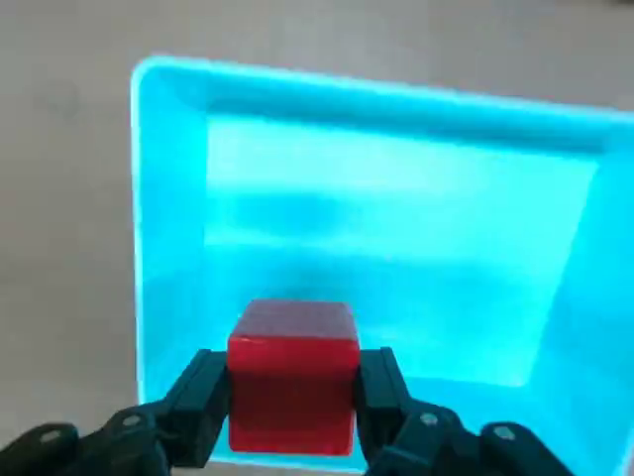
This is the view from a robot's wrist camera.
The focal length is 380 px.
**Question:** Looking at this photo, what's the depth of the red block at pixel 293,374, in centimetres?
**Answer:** Estimated at 12.5 cm.

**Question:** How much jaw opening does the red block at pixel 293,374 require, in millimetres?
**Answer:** I'd say 41 mm.

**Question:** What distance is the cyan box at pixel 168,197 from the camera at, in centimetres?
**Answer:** I'd estimate 23.7 cm.

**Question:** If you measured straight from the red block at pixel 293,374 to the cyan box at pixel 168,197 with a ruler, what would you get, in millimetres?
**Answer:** I get 157 mm.

